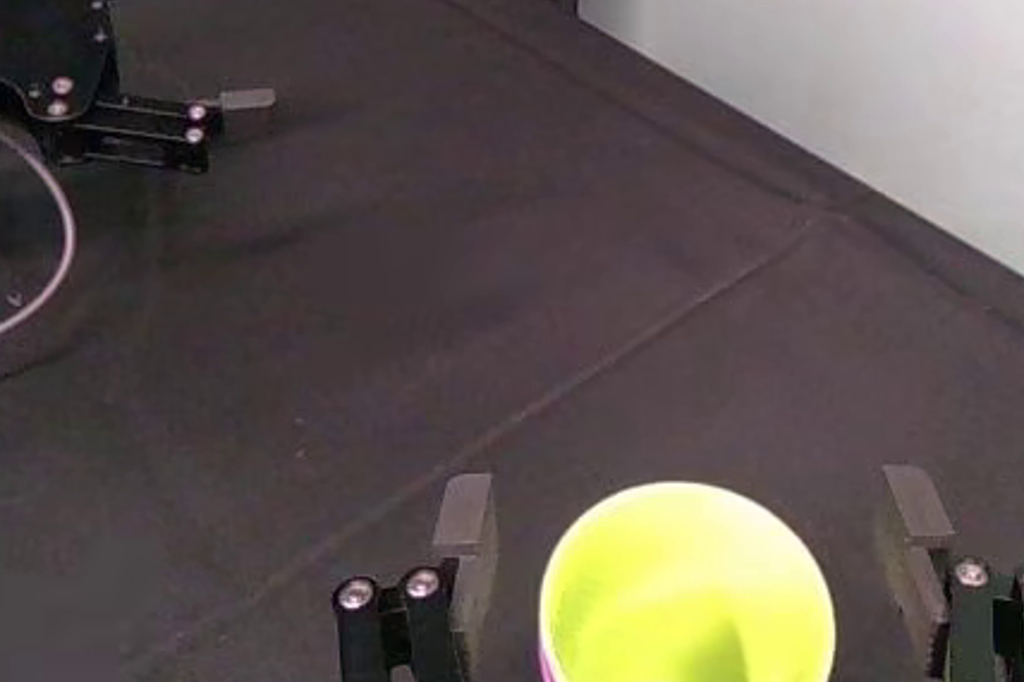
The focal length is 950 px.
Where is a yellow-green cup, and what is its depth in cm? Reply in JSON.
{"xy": [678, 587], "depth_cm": 25.0}
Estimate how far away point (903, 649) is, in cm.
29.4
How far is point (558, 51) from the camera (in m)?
0.588
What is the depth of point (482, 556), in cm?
16.0
